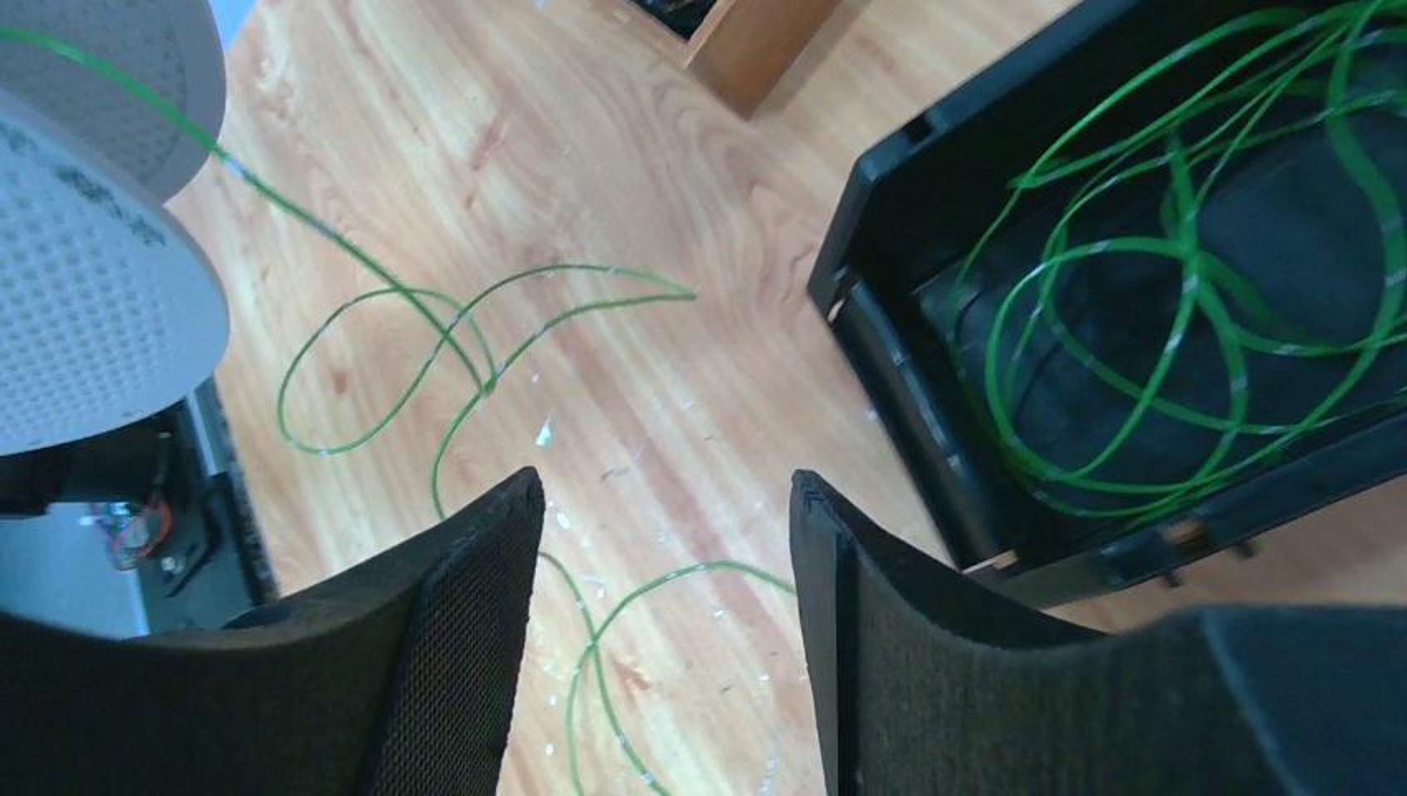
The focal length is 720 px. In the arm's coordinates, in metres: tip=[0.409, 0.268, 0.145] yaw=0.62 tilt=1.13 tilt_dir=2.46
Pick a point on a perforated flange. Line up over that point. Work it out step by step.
Perforated flange: pixel (115, 314)
Where the gripper would land: (855, 505)
Offset right in the image ≈ -0.084 m
Offset up in the image ≈ 0.033 m
Image right, in the arm's axes = (cos(yaw), sin(yaw)) = (cos(0.62), sin(0.62)) = (0.814, 0.581)
Image up, in the arm's axes = (-sin(yaw), cos(yaw)) = (-0.581, 0.814)
Move = offset right × image right + offset up × image up = -0.084 × (0.814, 0.581) + 0.033 × (-0.581, 0.814) = (-0.088, -0.022) m
Goal = tip + move = (0.409, 0.268) + (-0.088, -0.022) = (0.321, 0.246) m
Distance to move = √((-0.088)² + (-0.022)²) = 0.091 m
Already lined up (within 0.02 m)? 0.091 ≥ 0.02, so no
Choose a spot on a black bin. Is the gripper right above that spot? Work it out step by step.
Black bin: pixel (929, 178)
Where the gripper would land: (855, 505)
Offset right in the image ≈ 0.046 m
Offset up in the image ≈ 0.085 m
Image right, in the arm's axes = (cos(yaw), sin(yaw)) = (cos(0.62), sin(0.62)) = (0.814, 0.581)
Image up, in the arm's axes = (-sin(yaw), cos(yaw)) = (-0.581, 0.814)
Move = offset right × image right + offset up × image up = 0.046 × (0.814, 0.581) + 0.085 × (-0.581, 0.814) = (-0.012, 0.096) m
Goal = tip + move = (0.409, 0.268) + (-0.012, 0.096) = (0.397, 0.364) m
Distance to move = √((-0.012)² + 0.096²) = 0.097 m
Lined up (within 0.02 m)? 0.097 ≥ 0.02, so no
